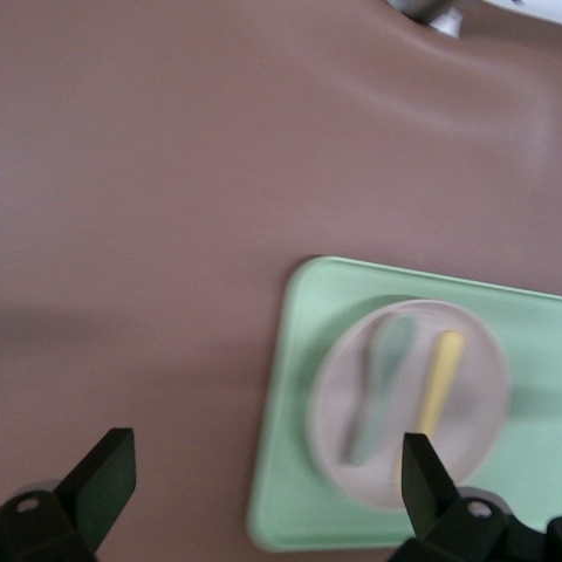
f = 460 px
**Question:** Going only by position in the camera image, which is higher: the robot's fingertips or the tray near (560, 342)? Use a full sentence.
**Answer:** In the camera image, the tray near (560, 342) appears higher than the robot's fingertips.

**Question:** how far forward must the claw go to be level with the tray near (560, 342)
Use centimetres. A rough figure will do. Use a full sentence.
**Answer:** Along the gripper's pointing direction, the tray near (560, 342) lies ahead of the fingertips by 30 cm.

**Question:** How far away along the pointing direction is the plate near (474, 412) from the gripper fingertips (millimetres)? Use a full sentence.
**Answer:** The forward distance from the fingertips along the approach axis to the plate near (474, 412) is 270 mm.

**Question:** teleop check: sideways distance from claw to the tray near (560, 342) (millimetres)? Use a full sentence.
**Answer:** The arm's lateral step to align the jaws with the tray near (560, 342) is 283 mm to the right.

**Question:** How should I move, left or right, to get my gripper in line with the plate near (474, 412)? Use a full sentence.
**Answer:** To line up with the plate near (474, 412), the gripper must shift right.

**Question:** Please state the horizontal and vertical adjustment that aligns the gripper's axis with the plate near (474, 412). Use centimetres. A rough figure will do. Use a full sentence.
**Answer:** To center the plate near (474, 412) on the tool axis, the gripper moves 18 cm to the right and 9 cm down.

